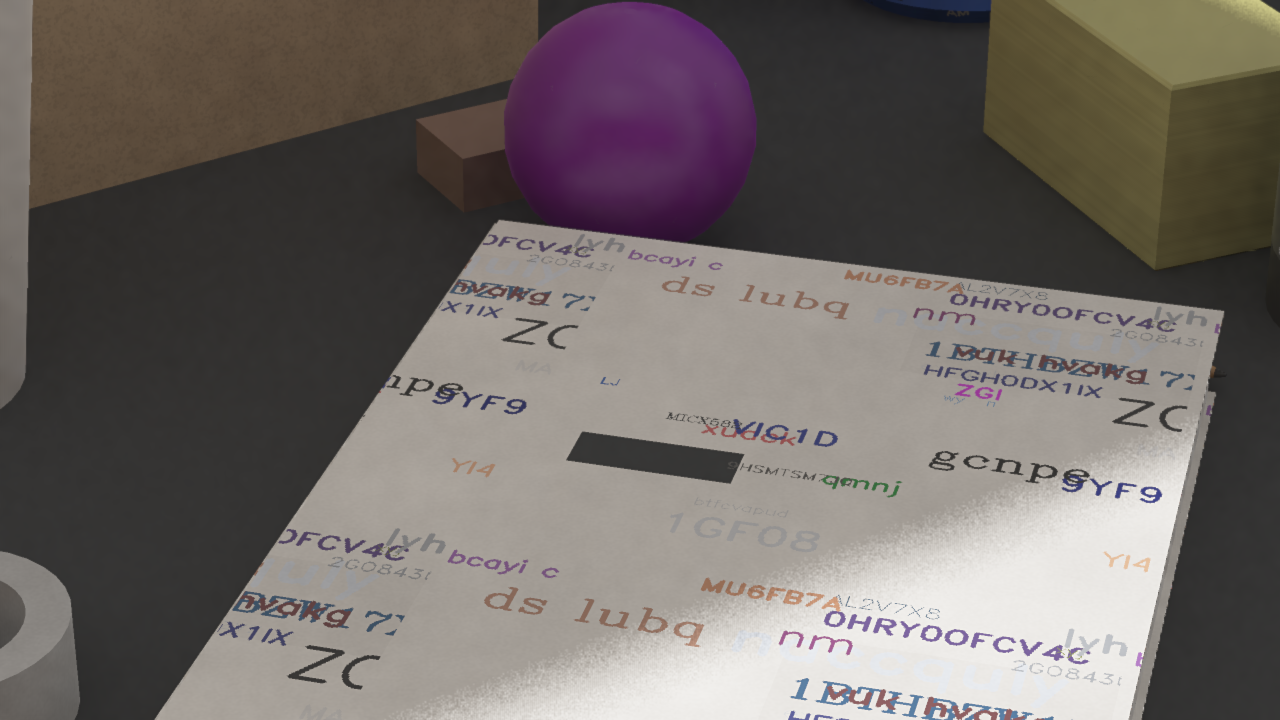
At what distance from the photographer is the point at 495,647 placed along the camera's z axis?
1.844 ft

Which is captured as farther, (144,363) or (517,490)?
(144,363)

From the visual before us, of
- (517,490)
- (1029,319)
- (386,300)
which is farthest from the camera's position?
(386,300)

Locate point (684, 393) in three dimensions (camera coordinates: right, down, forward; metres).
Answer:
(0.009, 0.007, 0.640)

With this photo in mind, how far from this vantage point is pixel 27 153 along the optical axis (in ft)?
2.161

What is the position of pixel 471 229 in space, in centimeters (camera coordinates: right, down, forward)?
(-3.9, -3.0, 74.7)

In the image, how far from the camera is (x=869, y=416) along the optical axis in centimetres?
63.2

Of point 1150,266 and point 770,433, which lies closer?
point 770,433

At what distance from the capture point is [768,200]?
761 mm

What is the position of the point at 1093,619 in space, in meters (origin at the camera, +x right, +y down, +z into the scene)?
(0.080, 0.046, 0.571)

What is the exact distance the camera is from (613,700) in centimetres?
54.8

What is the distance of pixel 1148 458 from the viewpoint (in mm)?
619

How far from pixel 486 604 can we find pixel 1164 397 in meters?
0.150

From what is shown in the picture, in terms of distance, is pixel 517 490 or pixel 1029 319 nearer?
pixel 517 490

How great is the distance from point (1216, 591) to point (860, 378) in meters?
0.082

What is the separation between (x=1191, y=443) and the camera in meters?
0.624

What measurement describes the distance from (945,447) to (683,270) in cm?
8.8

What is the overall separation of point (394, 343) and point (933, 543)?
0.511ft

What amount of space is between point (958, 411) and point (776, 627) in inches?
3.35

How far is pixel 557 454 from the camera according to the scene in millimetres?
619

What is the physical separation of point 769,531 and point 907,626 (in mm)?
39

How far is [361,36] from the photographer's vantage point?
79.0 centimetres

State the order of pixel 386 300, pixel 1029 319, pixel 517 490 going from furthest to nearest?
pixel 386 300 > pixel 1029 319 > pixel 517 490
